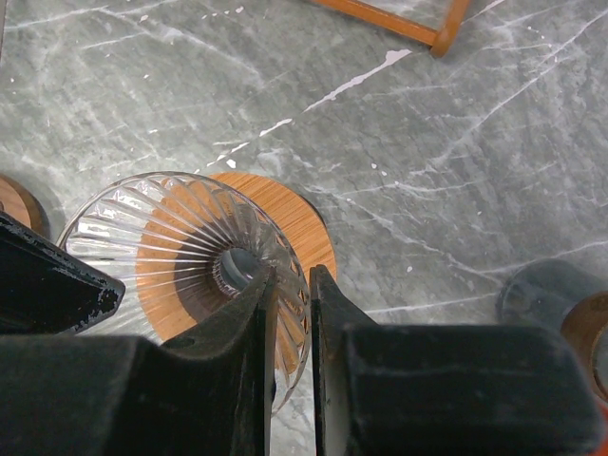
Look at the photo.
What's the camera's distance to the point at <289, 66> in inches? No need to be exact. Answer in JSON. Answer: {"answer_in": 12}
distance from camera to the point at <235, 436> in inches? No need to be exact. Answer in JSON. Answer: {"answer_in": 3}
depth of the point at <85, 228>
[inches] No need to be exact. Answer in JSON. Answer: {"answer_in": 6}
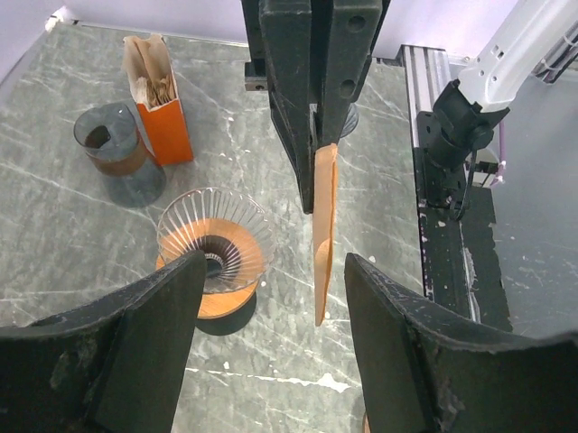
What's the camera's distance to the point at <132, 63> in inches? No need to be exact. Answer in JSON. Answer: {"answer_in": 19}
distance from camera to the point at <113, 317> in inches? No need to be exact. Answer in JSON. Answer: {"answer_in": 3}
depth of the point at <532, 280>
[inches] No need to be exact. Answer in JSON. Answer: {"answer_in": 20}
